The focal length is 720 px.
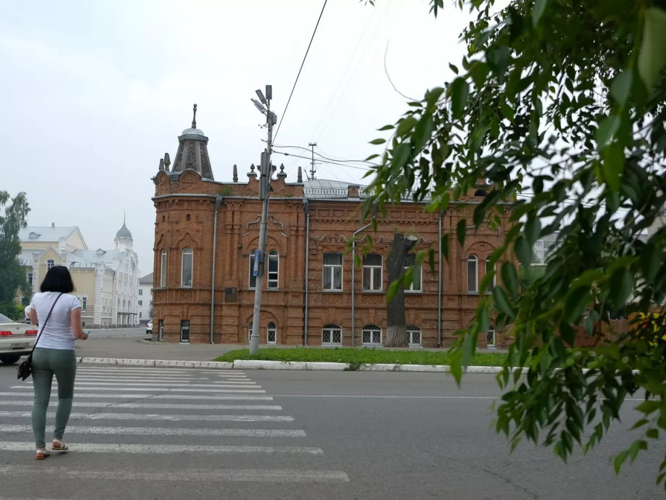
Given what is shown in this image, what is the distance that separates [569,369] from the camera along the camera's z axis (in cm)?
263

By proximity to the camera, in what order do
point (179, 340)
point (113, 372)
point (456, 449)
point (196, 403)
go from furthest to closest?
point (179, 340), point (113, 372), point (196, 403), point (456, 449)

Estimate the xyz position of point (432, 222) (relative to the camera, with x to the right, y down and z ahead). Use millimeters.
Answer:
(4311, -1204, 31532)

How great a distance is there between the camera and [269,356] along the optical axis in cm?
1958

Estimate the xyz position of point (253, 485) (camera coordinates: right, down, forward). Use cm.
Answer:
(-62, 184, 563)

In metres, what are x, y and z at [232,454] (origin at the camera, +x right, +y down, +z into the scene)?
(-0.94, 1.91, 6.73)

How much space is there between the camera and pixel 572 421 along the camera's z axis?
2.67 meters

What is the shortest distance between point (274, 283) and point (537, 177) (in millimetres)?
29008

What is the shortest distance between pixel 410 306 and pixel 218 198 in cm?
959

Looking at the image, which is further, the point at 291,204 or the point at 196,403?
the point at 291,204

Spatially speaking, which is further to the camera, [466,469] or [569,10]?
[466,469]

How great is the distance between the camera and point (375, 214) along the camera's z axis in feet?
11.6

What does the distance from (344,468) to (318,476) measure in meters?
0.42

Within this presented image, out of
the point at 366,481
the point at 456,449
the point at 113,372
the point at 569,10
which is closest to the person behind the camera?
the point at 569,10

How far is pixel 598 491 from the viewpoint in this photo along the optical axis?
5913mm

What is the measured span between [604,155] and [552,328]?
91 cm

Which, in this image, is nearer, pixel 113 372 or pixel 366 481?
pixel 366 481

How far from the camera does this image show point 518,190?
3.06 metres

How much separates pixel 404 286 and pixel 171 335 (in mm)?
29175

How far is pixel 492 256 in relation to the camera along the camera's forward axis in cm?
219

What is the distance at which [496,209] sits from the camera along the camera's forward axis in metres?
2.97

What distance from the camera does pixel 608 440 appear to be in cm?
822

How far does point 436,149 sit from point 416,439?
514 cm
